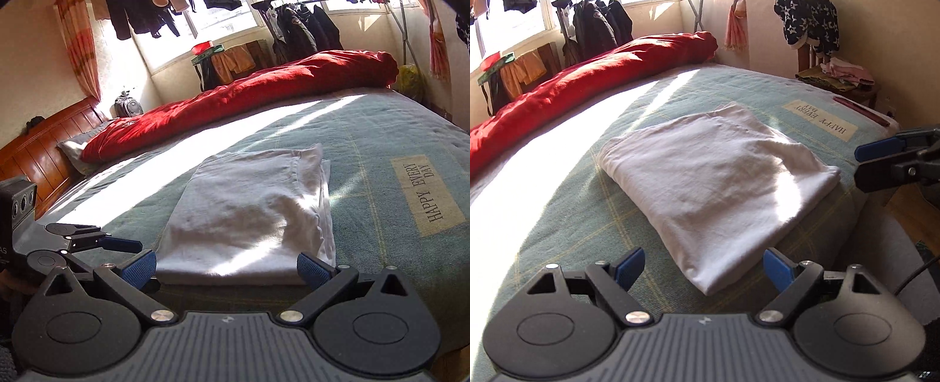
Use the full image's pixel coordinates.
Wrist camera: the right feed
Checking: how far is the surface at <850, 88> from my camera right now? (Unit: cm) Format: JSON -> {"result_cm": 83.2}
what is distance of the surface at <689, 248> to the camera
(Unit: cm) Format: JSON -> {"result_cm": 19.3}
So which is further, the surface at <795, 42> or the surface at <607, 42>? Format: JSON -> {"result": "surface at <607, 42>"}
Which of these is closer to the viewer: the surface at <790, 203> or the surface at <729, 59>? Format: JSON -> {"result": "surface at <790, 203>"}
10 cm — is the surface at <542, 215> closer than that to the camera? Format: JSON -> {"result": false}
